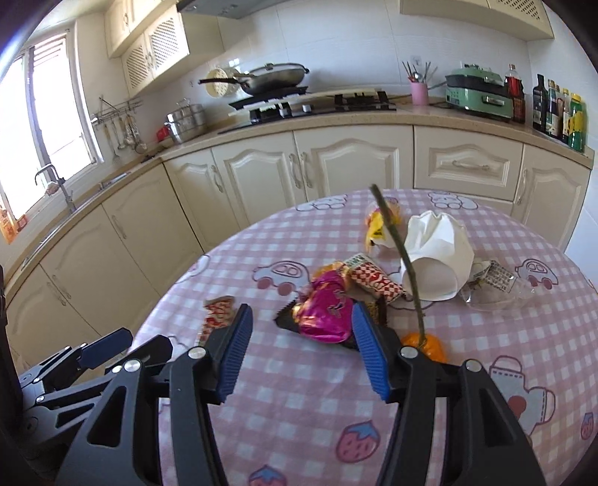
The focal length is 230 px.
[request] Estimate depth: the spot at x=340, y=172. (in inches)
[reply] ~30.8in
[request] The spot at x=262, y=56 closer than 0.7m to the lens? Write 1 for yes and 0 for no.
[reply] 0
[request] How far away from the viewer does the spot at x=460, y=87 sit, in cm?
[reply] ~53.6cm
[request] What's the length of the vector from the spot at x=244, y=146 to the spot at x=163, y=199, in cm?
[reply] ~63.1cm
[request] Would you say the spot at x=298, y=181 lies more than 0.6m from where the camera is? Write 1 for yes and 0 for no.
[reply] 1
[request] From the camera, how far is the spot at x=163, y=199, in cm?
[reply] ~111.3cm
